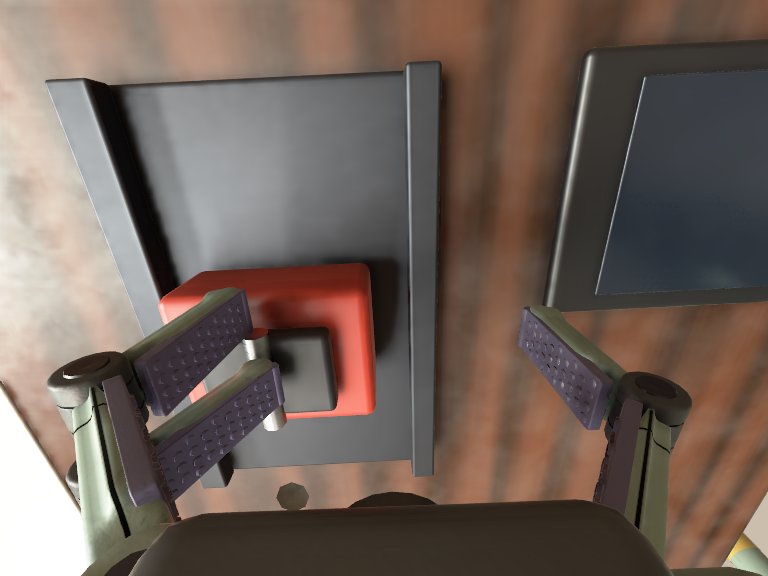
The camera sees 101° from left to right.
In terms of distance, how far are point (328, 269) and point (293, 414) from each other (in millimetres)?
73

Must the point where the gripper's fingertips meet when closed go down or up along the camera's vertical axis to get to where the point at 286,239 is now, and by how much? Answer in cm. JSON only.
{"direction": "up", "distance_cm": 4.4}

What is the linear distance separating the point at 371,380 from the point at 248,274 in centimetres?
7.9

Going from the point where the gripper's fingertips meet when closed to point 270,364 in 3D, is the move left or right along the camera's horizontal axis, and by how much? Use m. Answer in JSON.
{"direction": "left", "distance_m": 0.043}

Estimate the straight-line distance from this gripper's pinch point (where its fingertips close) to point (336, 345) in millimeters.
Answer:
24

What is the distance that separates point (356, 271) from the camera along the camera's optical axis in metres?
0.152

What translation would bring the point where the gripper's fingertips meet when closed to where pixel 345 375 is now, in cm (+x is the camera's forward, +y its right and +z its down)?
(1.7, -1.8, 2.2)

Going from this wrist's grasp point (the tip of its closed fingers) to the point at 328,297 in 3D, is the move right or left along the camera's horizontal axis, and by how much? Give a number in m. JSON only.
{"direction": "left", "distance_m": 0.023}

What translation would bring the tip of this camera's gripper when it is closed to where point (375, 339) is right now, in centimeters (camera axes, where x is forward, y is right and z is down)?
(5.9, -0.5, 1.2)

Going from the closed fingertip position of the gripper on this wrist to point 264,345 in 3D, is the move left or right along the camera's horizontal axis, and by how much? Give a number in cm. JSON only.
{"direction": "left", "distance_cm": 4.7}

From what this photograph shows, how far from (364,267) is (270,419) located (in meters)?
0.081

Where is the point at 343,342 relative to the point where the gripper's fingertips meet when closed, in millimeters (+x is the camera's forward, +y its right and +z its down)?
(10, -18, 5)

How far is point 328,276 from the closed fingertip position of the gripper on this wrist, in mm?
39

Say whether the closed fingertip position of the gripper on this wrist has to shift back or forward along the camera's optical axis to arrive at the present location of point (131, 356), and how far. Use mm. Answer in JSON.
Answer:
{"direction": "back", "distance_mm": 48}

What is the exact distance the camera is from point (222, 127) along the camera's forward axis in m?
0.146

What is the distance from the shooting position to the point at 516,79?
0.483 feet

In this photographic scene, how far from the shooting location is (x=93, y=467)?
2.20 inches

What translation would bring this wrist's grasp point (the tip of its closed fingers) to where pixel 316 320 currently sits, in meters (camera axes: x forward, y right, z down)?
(0.005, -0.029, -0.005)

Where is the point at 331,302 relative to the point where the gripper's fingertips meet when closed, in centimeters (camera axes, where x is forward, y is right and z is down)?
(0.2, -2.2, -1.3)

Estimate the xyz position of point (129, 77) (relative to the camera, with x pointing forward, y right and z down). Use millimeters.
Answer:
(143, -115, -95)
